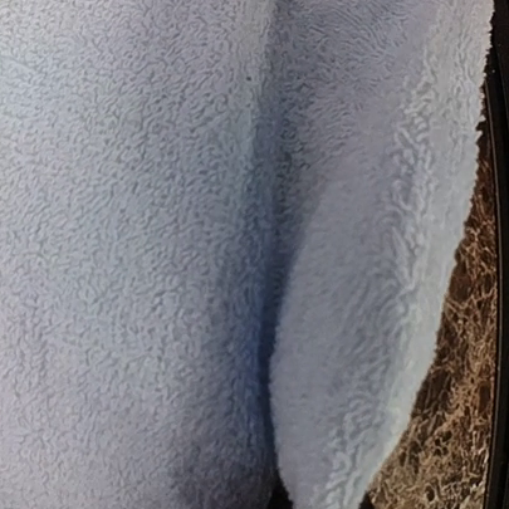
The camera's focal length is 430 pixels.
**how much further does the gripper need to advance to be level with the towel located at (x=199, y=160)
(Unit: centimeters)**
1.8 cm

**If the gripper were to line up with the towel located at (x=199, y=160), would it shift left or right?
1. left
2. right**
1.

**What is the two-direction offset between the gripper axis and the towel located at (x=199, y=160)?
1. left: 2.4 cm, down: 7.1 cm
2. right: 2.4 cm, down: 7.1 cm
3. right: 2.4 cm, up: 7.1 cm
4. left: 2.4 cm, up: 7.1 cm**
4.

